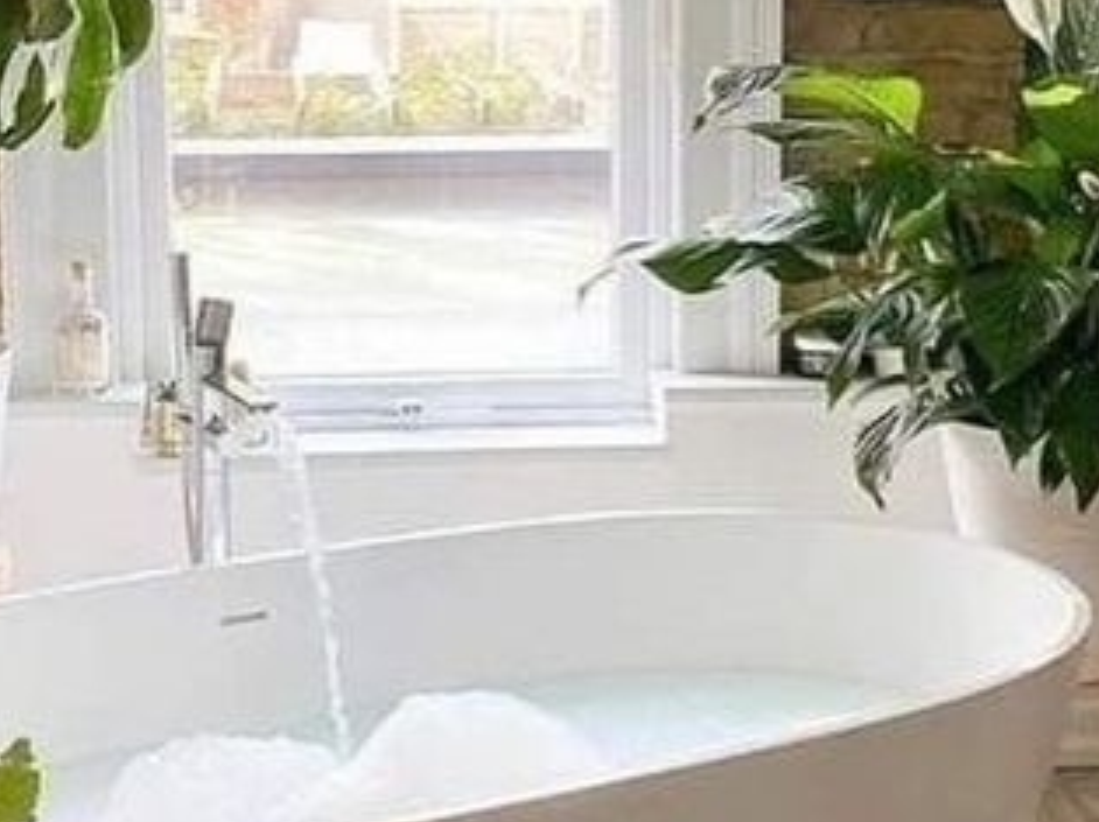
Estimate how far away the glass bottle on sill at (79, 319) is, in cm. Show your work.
Endpoints: (83, 257), (83, 398)
Actual span ≈ 21.5 cm
Span in the image = 398 − 257 = 141 px
Focal length ≈ 2760 px
Depth = focal length × actual span ÷ span in the image = 2760 × 21.5 ÷ 141 = 420.9 cm
